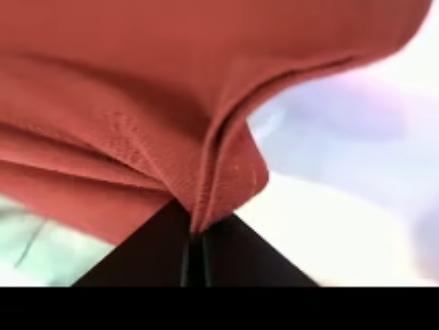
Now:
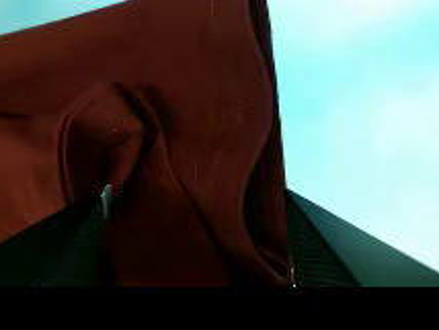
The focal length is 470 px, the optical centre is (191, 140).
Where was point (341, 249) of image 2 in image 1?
on the gripper
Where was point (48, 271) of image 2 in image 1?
on the gripper
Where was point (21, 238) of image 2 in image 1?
on the gripper
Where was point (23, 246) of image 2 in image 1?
on the gripper
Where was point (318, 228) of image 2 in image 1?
on the gripper
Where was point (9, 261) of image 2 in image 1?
on the gripper
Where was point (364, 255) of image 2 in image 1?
on the gripper
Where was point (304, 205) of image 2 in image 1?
on the gripper
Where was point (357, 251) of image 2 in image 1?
on the gripper
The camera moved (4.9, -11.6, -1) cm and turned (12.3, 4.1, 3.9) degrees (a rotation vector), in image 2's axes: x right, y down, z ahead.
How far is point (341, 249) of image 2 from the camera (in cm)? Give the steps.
Match in image 1: it moves with the camera, so can't triangulate
Depth by eye ≈ 12.3 cm
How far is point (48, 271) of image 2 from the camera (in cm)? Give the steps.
Match in image 1: it moves with the camera, so can't triangulate
Depth by eye ≈ 11.7 cm
